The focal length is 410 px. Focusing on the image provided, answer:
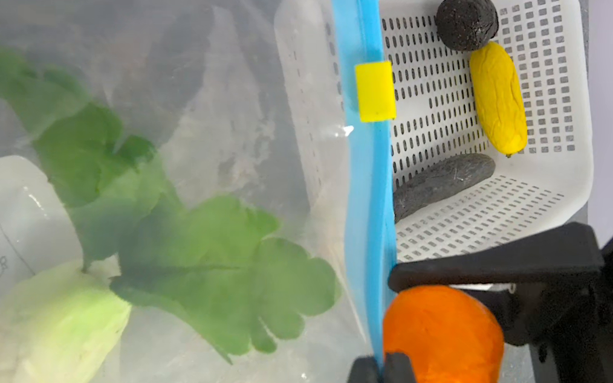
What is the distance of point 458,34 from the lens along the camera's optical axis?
0.38 m

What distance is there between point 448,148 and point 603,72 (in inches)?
17.95

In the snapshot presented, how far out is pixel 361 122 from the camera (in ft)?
0.35

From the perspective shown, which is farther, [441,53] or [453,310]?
[441,53]

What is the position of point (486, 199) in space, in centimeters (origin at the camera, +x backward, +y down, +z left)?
(-41.5, 0.8, -19.4)

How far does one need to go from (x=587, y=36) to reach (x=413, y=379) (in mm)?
806

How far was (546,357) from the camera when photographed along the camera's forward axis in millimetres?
167

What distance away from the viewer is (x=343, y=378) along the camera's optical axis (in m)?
0.30

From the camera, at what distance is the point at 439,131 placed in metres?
0.42

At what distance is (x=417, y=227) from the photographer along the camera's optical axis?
381 mm

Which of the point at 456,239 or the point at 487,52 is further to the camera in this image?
the point at 487,52

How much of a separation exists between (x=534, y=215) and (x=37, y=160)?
39.0cm

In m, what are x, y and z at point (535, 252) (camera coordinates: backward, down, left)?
(-0.145, 0.022, -0.087)

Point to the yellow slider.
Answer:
(375,92)

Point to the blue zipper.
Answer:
(366,195)

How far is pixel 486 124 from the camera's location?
1.428ft

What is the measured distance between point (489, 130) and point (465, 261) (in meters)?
0.33

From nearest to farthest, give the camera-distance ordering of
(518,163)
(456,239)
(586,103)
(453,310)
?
(453,310) → (456,239) → (586,103) → (518,163)

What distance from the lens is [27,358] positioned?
0.19 metres
